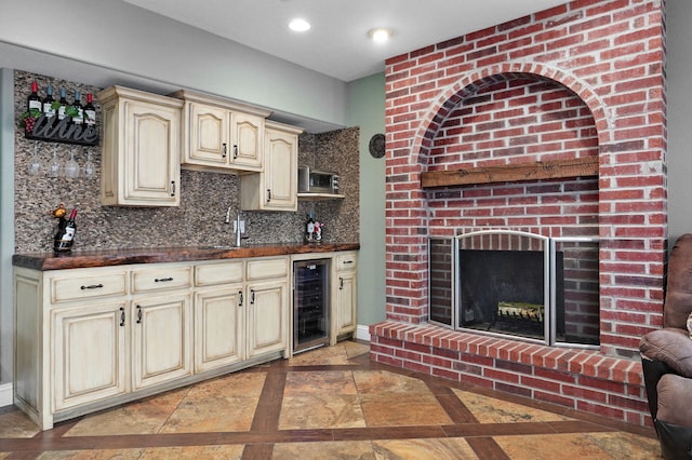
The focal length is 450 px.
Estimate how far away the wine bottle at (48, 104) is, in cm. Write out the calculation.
Opposite edges: (48, 85), (50, 118)
Physical span ≈ 21.4 cm
Apparent span = √((50 - 48)² + (118 - 85)²) = 33 px
Depth = focal length · physical span / apparent span = 450 · 21.4 / 33 = 291.8 cm
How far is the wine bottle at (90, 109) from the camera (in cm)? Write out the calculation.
Opposite edges: (90, 92), (90, 125)
Physical span ≈ 22.5 cm
Apparent span = 125 - 92 = 33 px
Depth = focal length · physical span / apparent span = 450 · 22.5 / 33 = 306.8 cm
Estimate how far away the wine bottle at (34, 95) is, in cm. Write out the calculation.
Opposite edges: (34, 81), (34, 112)
Physical span ≈ 19.6 cm
Apparent span = 112 - 81 = 31 px
Depth = focal length · physical span / apparent span = 450 · 19.6 / 31 = 284.5 cm
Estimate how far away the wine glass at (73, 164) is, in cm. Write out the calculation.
Opposite edges: (72, 149), (72, 178)
Physical span ≈ 19.9 cm
Apparent span = 178 - 149 = 29 px
Depth = focal length · physical span / apparent span = 450 · 19.9 / 29 = 308.8 cm
